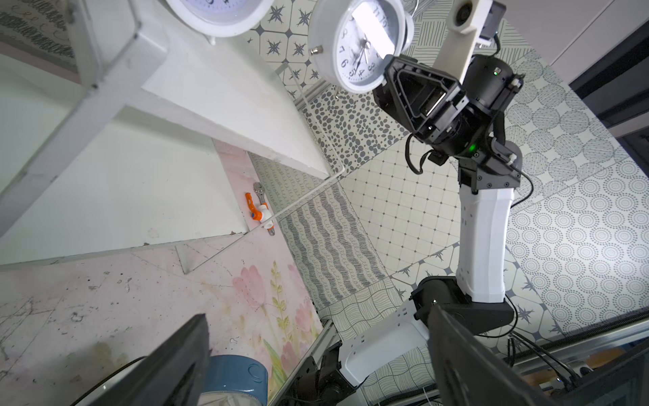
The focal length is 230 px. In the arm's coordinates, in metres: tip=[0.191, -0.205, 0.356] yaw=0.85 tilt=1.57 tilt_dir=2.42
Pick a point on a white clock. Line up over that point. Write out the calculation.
White clock: pixel (357, 30)
Going straight down, the gripper lands: below the image
Gap right in the image ≈ -0.076 m
Gap up in the image ≈ 0.178 m
Image right, in the arm's axes = (cos(yaw), sin(yaw)) = (cos(0.85), sin(0.85)) = (0.660, 0.751)
Image up, in the arm's axes = (-sin(yaw), cos(yaw)) = (-0.751, 0.660)
Move = gap right × image right + gap up × image up = -0.076 × (0.660, 0.751) + 0.178 × (-0.751, 0.660) = (-0.184, 0.060) m
New position = tip + move = (0.191, -0.205) + (-0.184, 0.060) = (0.007, -0.145) m
Length of the move = √((-0.184)² + 0.060²) = 0.194 m
Lined up before moving (within 0.02 m)? 0.194 ≥ 0.02, so no
